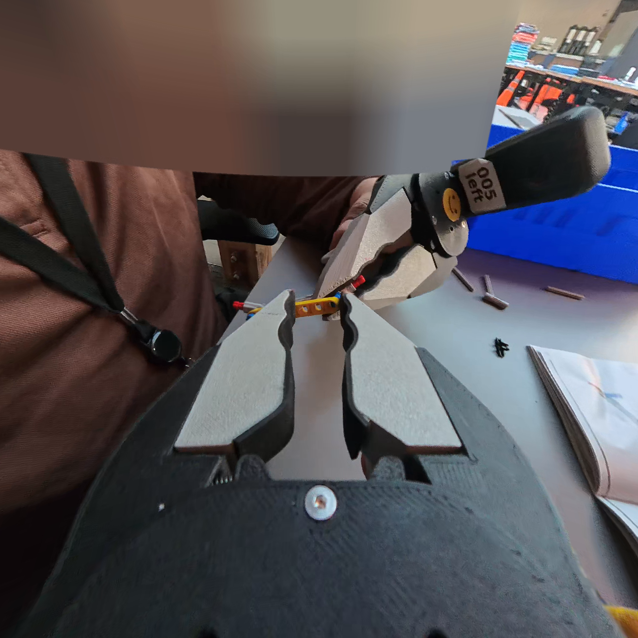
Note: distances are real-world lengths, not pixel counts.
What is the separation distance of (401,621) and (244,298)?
18.01 inches

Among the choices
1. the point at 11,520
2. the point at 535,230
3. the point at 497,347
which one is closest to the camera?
the point at 11,520

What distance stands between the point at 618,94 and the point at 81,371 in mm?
4019

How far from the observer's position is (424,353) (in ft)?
0.30

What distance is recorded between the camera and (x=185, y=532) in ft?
0.15

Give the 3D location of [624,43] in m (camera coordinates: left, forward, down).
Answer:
(-4.419, 3.875, -3.986)

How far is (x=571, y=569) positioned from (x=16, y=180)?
0.875 ft

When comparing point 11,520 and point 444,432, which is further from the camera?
point 11,520

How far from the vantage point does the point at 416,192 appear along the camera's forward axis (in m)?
0.19

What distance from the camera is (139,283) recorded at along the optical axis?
21.5 centimetres

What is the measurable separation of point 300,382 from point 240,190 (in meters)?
0.26

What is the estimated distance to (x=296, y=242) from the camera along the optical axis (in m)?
0.33

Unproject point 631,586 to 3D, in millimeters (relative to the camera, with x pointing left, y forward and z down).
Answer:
(-167, 143, 143)

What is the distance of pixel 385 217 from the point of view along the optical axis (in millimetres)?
172

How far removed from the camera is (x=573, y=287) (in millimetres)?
325

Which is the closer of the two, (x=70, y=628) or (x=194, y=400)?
(x=70, y=628)

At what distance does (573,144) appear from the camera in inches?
5.75

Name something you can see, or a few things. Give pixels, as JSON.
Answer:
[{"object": "yellow beam", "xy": [316, 306]}]
